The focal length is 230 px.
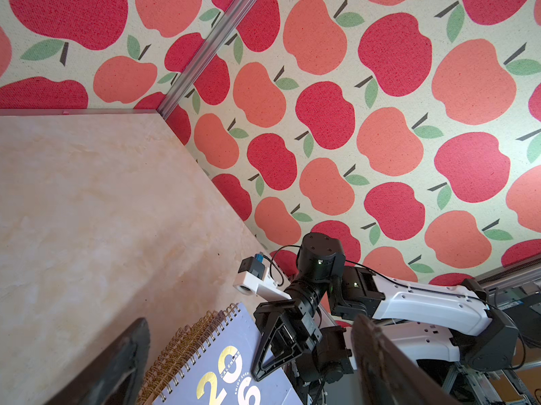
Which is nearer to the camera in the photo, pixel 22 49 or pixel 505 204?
pixel 22 49

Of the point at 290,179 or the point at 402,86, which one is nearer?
the point at 402,86

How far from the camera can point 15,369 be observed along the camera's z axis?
21.3 centimetres

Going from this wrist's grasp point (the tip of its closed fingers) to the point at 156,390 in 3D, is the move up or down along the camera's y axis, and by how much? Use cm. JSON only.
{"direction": "down", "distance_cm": 14.9}

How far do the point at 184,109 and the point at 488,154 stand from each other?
34.65 inches

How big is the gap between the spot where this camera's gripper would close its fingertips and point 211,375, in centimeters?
23.1

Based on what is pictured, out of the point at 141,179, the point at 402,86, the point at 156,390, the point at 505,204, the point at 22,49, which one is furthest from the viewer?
the point at 505,204

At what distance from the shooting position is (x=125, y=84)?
540 millimetres

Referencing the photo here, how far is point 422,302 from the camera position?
15.59 inches

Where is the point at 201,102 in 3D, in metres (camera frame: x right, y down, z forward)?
(-0.236, -0.316, 0.735)

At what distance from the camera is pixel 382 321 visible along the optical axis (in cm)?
51.0

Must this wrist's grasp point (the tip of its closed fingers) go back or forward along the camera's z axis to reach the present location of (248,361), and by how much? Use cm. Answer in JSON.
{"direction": "forward", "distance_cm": 20.7}

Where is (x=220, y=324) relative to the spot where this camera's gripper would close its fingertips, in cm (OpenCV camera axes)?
(-5.8, 10.2, 20.1)

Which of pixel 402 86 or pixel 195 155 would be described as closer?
pixel 402 86

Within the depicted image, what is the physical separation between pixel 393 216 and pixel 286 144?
38.5 centimetres

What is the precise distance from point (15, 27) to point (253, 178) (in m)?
0.605

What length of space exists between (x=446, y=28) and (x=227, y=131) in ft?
1.981

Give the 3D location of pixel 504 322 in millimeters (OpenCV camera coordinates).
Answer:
(359, 175, 397)

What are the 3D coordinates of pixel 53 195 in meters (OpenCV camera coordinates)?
(-0.345, -0.010, 0.324)

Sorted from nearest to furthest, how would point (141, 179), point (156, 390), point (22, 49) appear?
point (156, 390), point (22, 49), point (141, 179)

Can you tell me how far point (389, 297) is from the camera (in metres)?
0.385

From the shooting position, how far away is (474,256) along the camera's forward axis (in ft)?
2.402

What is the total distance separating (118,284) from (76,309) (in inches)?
2.46

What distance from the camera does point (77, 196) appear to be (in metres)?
0.355

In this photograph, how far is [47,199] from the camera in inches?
12.35

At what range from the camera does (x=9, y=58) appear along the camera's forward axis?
307 millimetres

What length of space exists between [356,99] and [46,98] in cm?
72.6
